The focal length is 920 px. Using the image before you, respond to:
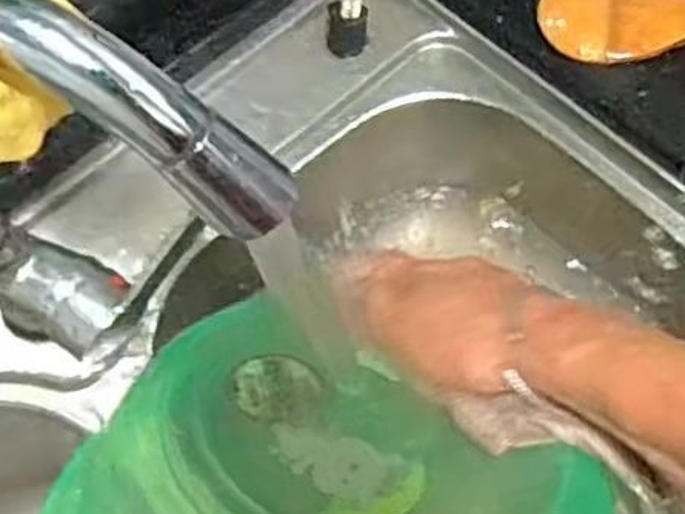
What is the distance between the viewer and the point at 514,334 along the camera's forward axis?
417 millimetres

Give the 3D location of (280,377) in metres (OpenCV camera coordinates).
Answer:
(-0.028, 0.056, 0.438)

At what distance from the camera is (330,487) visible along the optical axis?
38.9 cm

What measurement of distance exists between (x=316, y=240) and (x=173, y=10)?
194 mm

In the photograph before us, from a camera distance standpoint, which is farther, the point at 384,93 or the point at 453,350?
the point at 384,93

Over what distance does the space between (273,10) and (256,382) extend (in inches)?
12.13

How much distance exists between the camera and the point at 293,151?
0.60 metres

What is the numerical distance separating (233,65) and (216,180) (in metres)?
0.36

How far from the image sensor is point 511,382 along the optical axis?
16.32 inches

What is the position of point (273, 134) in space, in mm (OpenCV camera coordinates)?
(-45, -81, 605)

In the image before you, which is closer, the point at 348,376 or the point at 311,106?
the point at 348,376

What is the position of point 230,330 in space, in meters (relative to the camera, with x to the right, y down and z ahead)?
(-0.056, 0.036, 0.473)

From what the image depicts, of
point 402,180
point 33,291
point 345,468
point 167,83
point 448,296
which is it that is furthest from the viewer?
point 402,180

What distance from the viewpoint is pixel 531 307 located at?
16.47 inches

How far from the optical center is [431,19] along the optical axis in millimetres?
638

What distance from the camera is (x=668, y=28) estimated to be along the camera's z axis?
0.58 metres

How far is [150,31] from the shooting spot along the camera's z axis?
0.60m

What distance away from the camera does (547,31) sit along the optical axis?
1.923ft

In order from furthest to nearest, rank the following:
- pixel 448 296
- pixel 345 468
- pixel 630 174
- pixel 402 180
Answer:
pixel 402 180 > pixel 630 174 > pixel 448 296 > pixel 345 468

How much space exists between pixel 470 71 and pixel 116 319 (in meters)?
0.29

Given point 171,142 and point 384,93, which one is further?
point 384,93

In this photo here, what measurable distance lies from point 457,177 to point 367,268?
9.90 inches

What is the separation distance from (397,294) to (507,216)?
0.903 feet
